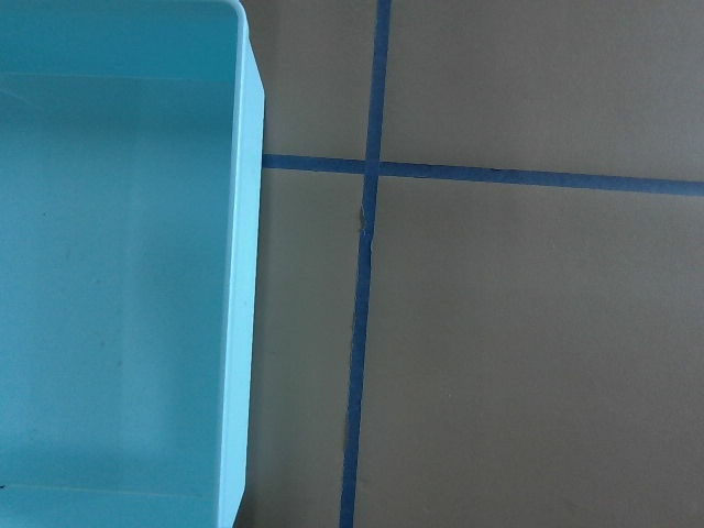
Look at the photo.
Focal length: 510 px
Input: Where along the depth axis is the point at (618, 507), counting from the camera?
A) 54.5 cm
B) 36.9 cm
Output: B
Input: Find the depth of the point at (96, 47).
A) 66.8 cm
B) 33.4 cm
Output: B
Input: Determine whether the point at (10, 157) is positioned at a distance of less than 72 cm from the camera.
A) No
B) Yes
Output: B
Input: Does the point at (339, 283) lie beyond 80 cm of the camera?
A) No
B) Yes
Output: A
Input: what's the real distance the point at (96, 47) to the point at (57, 398)
A) 25.0 cm
B) 17.5 cm
Output: A
Input: How far are the point at (415, 217) and the point at (339, 283) from each other?
A) 4.4 cm
B) 12.4 cm
C) 7.4 cm
Output: C
